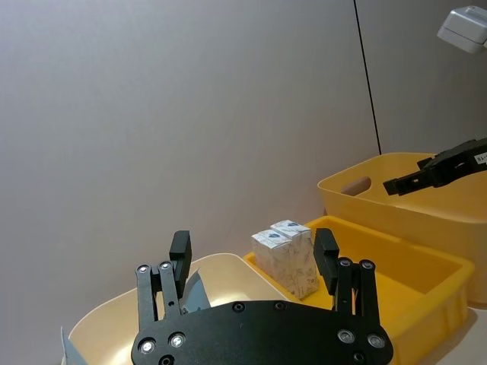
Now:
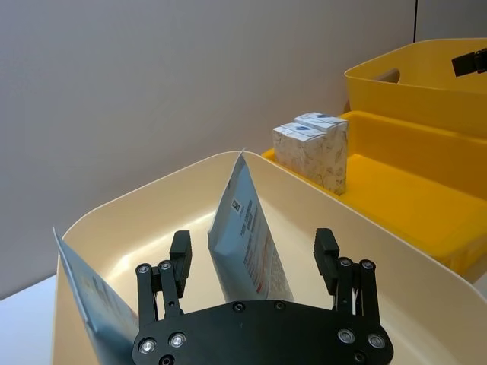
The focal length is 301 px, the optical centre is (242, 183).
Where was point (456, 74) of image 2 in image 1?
[389, 194]
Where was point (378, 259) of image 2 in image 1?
hidden
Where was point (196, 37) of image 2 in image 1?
[192, 165]
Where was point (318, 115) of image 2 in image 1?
[289, 224]
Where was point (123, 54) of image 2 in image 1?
[136, 181]
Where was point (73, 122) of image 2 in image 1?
[93, 232]
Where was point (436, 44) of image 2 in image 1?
[397, 156]
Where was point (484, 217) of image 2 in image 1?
[401, 319]
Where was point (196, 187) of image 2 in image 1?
hidden
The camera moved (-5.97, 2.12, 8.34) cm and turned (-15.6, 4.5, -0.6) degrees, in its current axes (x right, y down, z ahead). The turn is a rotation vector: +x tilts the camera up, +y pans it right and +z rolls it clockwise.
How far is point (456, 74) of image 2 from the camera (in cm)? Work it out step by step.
Same point in image 1: (389, 194)
Lens distortion: small
Corrected for the turn = (389, 194) rotated by (15.6, -4.5, 0.6) degrees = (364, 113)
Disparity in x = 364 − 456 = -92 px
Pixels from centre = 364 − 242 = 122 px
Depth = (focal length × move right − pixels from centre × move ahead) ÷ disparity = (301 × (-5.97) − 122 × 8.34) ÷ (-92) = (-1796.97 − 1017.48) ÷ (-92) = -2814.45 ÷ (-92) = 30.6 cm
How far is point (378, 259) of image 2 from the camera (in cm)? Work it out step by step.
Same point in image 1: hidden, so can't triangulate
Estimated depth ≈ 24.2 cm
